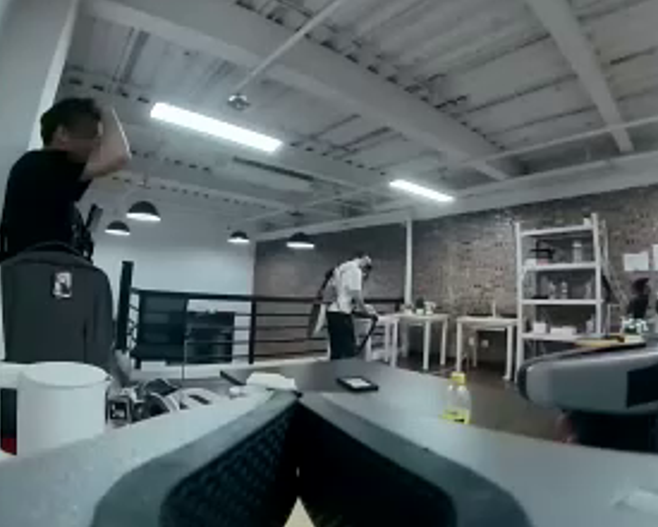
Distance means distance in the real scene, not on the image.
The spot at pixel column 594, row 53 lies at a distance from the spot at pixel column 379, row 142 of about 2582 mm.
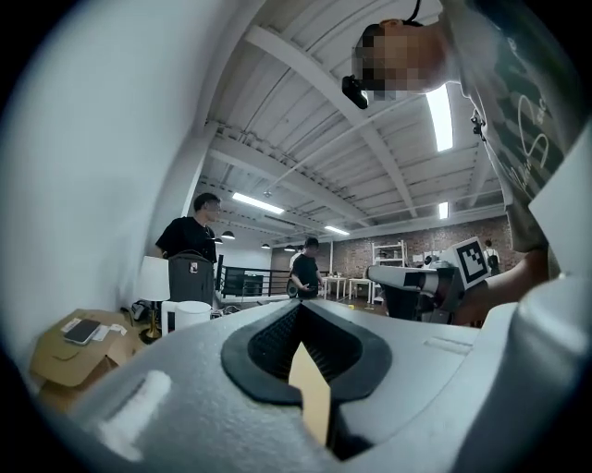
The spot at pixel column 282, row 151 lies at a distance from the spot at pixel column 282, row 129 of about 450 mm.
